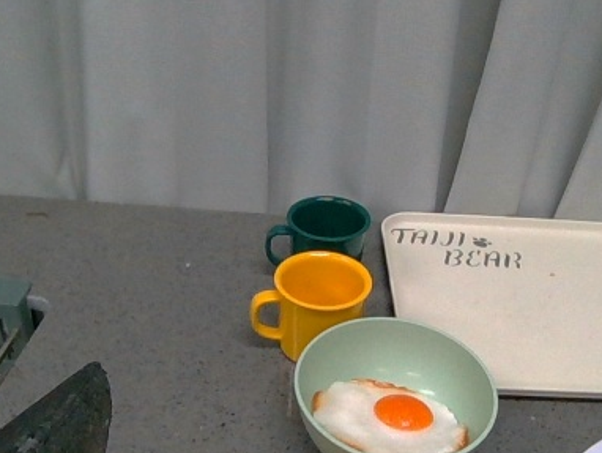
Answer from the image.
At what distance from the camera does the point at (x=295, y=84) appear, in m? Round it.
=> 0.66 m
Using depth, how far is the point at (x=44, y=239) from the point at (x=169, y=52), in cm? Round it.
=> 23 cm
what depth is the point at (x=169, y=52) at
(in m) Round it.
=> 0.64 m
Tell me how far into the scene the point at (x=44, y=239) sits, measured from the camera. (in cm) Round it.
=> 67 cm
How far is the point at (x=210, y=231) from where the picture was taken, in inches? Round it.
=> 27 in
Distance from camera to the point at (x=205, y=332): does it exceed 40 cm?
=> Yes
